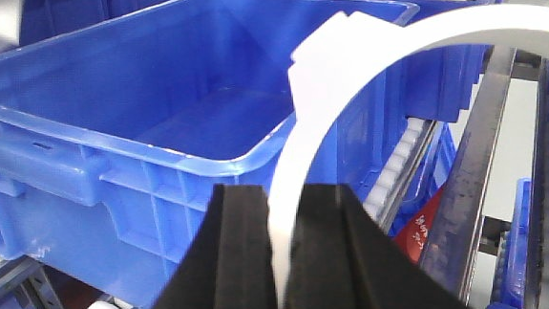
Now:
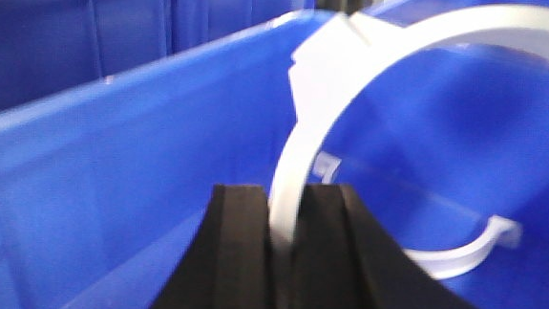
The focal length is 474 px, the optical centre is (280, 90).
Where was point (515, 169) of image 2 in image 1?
hidden
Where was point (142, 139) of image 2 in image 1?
[102, 70]
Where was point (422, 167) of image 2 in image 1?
hidden
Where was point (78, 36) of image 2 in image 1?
[40, 28]
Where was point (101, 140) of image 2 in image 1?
[76, 67]
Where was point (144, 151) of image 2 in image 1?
[104, 78]
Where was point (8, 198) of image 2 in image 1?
[25, 98]
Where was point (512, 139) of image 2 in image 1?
hidden
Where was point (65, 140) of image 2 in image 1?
[54, 65]
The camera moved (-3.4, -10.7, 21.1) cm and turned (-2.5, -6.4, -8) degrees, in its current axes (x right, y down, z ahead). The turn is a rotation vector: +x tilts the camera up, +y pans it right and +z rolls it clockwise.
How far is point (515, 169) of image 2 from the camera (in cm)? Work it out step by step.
Same point in image 1: hidden, so can't triangulate
Estimated depth ~ 42.2 cm
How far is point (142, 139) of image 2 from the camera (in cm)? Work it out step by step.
Same point in image 1: (102, 70)
Lens distortion: small
Without the rotation = (102, 70) rotated by (2.5, 6.4, 8) degrees = (165, 30)
Shift in y = 30 - 139 = -109 px
Pixels from centre = 30 - 90 = -60 px
Depth = (focal length * move down - pixels from centre * move ahead) / shift = (474 * (-10.7) - (-60) * 21.1) / (-109) = (-5071.8 - (-1266)) / (-109) = -3805.8 / (-109) = 34.9 cm
